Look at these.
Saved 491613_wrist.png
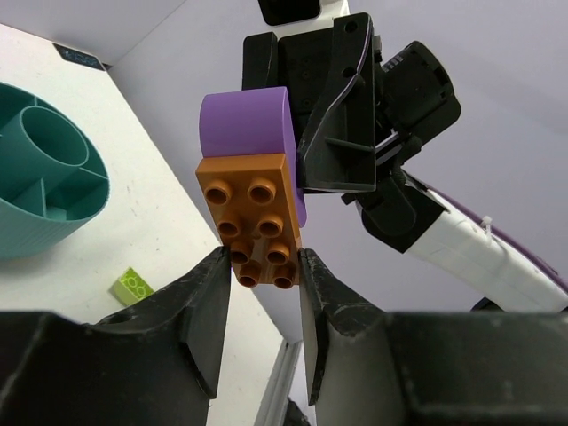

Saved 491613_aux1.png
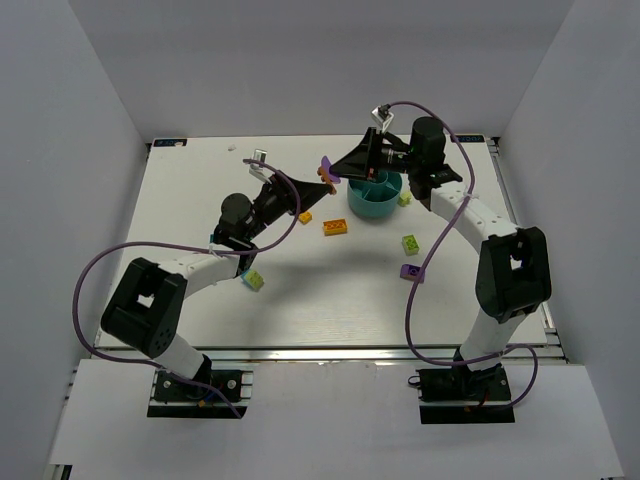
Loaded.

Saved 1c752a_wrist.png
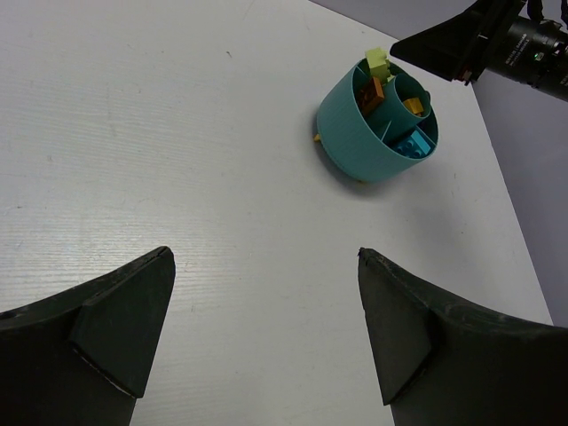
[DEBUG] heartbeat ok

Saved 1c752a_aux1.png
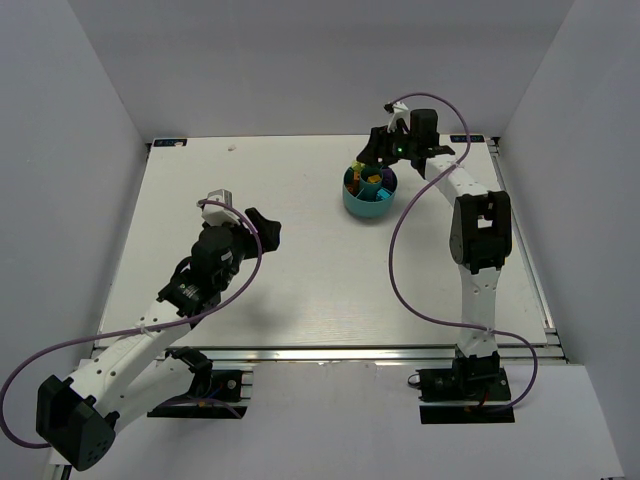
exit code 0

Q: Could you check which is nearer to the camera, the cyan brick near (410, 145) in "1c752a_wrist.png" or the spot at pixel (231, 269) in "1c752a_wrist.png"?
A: The spot at pixel (231, 269) in "1c752a_wrist.png".
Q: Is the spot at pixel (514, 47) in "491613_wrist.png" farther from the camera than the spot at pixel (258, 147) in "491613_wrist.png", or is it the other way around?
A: The spot at pixel (514, 47) in "491613_wrist.png".
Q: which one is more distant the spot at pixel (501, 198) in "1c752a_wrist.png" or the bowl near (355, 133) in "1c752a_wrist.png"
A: The spot at pixel (501, 198) in "1c752a_wrist.png".
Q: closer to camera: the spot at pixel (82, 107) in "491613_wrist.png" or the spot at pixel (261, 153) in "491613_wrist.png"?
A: The spot at pixel (261, 153) in "491613_wrist.png".
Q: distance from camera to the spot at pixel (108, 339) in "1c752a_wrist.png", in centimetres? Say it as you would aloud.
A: Nine centimetres.
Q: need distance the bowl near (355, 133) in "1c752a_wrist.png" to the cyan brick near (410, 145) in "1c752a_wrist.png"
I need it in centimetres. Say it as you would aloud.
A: Eight centimetres.
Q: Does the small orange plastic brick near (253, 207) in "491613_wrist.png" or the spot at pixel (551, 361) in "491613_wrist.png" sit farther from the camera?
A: The small orange plastic brick near (253, 207) in "491613_wrist.png".
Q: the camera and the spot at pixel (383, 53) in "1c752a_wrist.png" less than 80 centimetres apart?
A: Yes.
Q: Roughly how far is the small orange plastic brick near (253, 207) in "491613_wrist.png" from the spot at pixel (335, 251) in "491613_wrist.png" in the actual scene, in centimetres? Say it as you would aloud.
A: Sixty-four centimetres.
